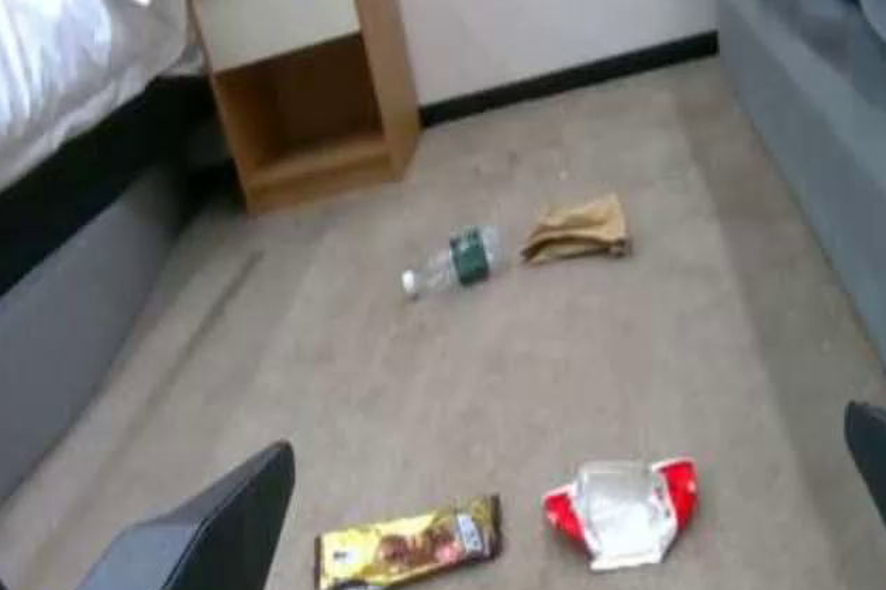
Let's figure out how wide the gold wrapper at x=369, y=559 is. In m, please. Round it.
about 0.07 meters
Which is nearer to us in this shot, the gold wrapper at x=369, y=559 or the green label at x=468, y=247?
the gold wrapper
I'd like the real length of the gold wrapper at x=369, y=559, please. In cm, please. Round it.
about 21 centimeters
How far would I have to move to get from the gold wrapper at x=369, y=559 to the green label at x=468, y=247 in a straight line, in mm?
about 532 millimeters
